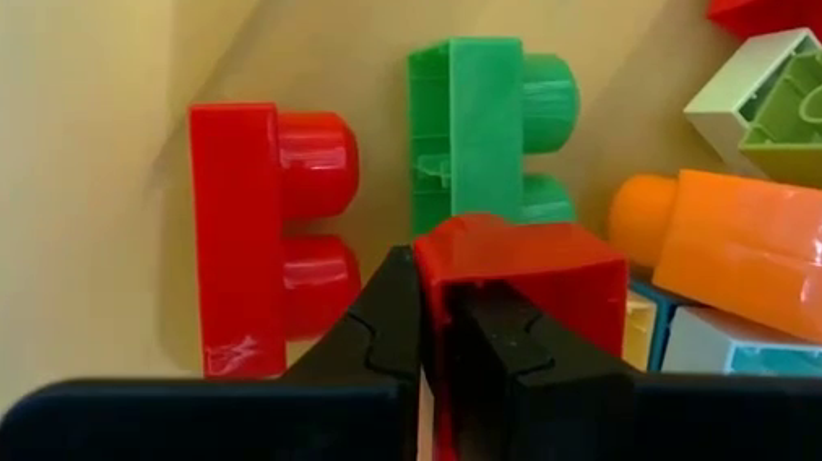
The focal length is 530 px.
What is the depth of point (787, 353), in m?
0.12
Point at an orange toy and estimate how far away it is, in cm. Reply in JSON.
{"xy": [769, 249], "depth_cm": 11.5}
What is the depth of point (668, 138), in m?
0.16
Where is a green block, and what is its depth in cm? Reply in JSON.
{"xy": [494, 96], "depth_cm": 12.1}
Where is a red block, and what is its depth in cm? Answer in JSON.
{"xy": [273, 159], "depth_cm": 11.3}
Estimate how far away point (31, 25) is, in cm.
13.5
